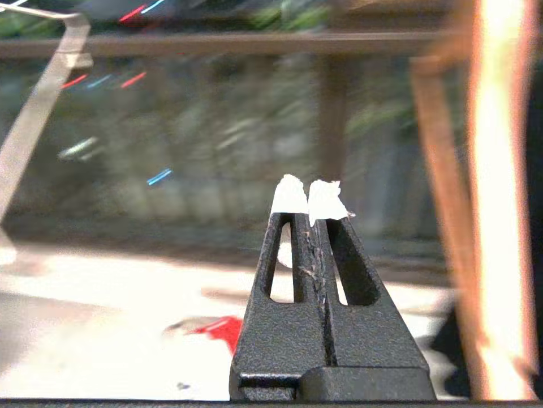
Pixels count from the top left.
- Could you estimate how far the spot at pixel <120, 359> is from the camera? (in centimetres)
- 143.8 cm
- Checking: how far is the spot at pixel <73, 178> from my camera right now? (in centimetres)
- 121.7 cm
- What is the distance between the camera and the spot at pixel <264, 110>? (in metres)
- 0.893 m
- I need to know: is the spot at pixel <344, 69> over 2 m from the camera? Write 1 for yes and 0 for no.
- 0
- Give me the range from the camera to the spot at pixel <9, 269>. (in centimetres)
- 148.9 cm
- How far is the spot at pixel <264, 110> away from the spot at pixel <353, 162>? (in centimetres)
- 27.1 cm
